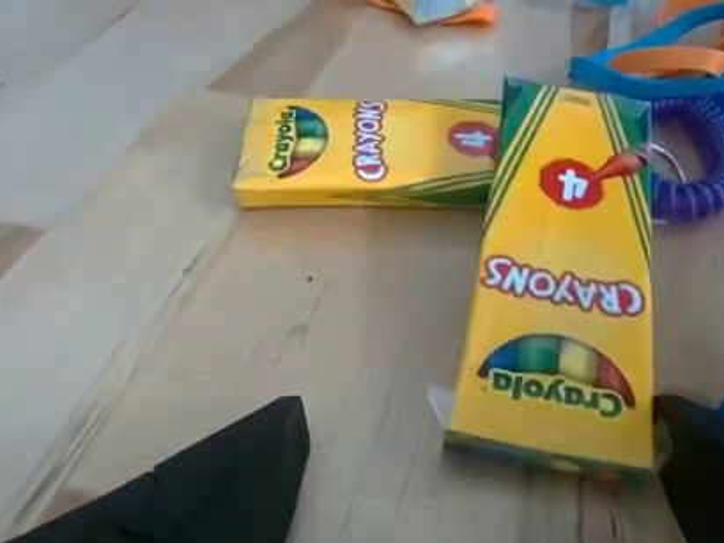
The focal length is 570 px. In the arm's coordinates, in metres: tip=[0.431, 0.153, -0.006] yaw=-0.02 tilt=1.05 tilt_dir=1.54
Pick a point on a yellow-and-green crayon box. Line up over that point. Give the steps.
Yellow-and-green crayon box: pixel (560, 282)
Spot straight below the gripper: (491, 414)
Error right in the picture ≈ 0.015 m
Error up in the picture ≈ 0.024 m
Picture right, in the arm's axes = (cos(yaw), sin(yaw)) = (cos(-0.02), sin(-0.02)) = (1.000, -0.020)
Picture up, in the arm's axes = (-sin(yaw), cos(yaw)) = (0.020, 1.000)
Move = error right * picture right + error up * picture up = 0.015 * (1.000, -0.020) + 0.024 * (0.020, 1.000) = (0.015, 0.024) m
New position = tip + move = (0.431, 0.153) + (0.015, 0.024) = (0.446, 0.177) m
Distance to move = sqrt(0.015^2 + 0.024^2) = 0.028 m
Lined up to begin with (within 0.02 m)? 0.028 >= 0.02, so no
